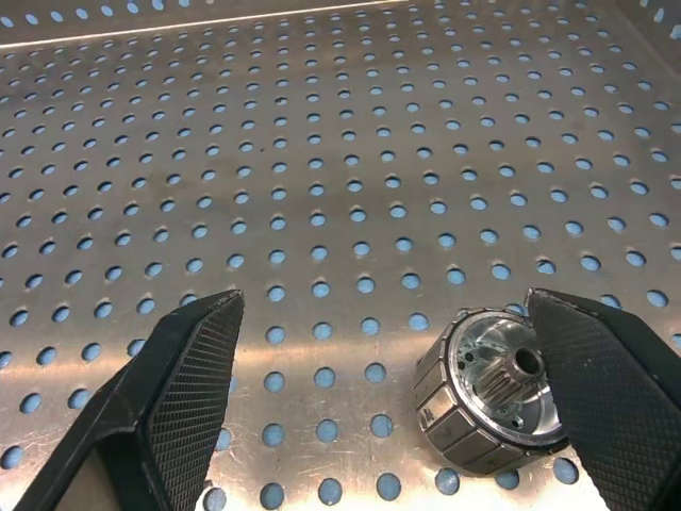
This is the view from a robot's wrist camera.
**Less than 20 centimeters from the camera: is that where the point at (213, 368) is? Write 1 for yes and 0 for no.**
1

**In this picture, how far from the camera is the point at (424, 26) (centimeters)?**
Close to 25.6 centimeters.

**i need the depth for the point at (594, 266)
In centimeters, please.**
Estimated at 15.8 centimeters.

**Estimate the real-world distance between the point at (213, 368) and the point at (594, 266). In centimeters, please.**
approx 14.5 centimeters

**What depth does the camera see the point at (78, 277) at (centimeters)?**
Looks like 17.1 centimeters.

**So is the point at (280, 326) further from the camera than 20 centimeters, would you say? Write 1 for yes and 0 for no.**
0

